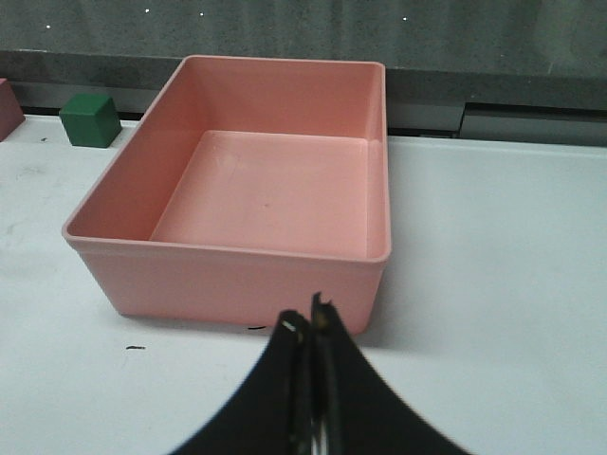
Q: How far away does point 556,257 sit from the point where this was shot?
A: 457mm
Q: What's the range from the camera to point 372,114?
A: 568mm
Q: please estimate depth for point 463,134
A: 613mm
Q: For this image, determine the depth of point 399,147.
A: 598mm
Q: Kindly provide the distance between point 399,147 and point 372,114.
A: 61mm
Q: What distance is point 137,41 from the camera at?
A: 618mm
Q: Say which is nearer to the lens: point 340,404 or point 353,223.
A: Point 340,404
